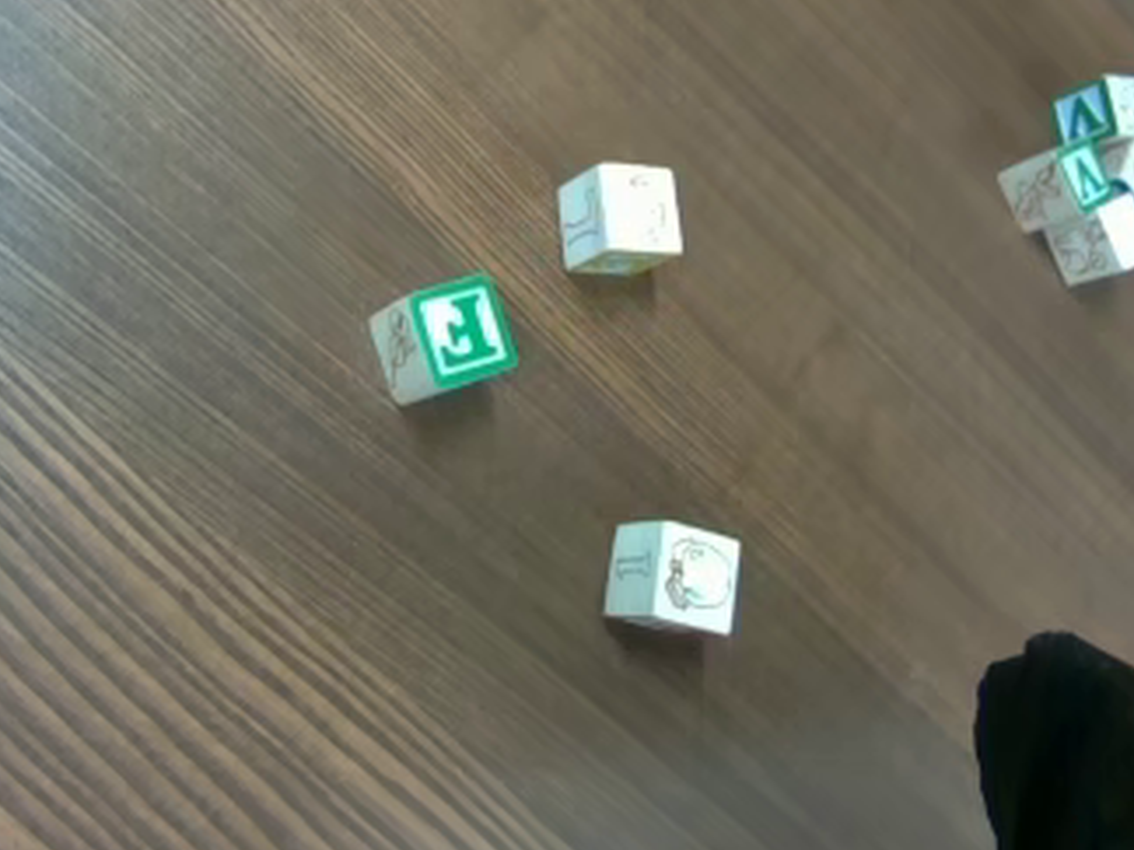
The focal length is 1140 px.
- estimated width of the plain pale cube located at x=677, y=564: 4.0 cm
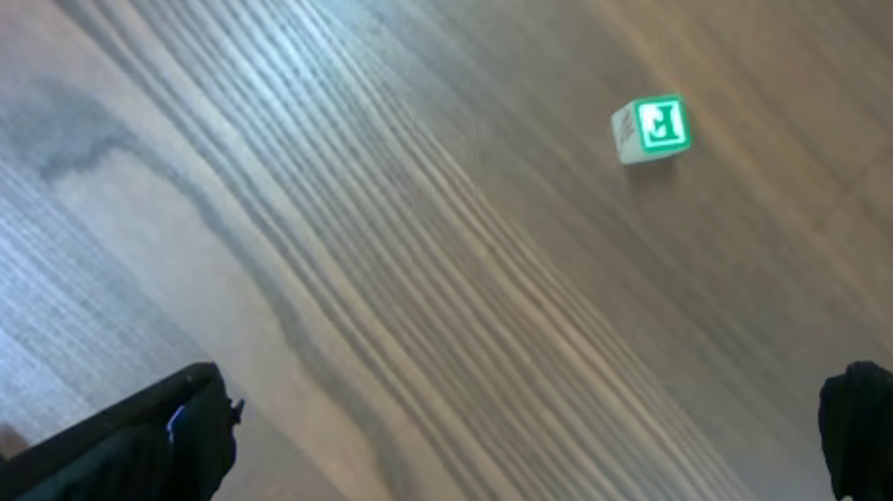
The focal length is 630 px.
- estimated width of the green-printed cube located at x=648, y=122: 3.9 cm
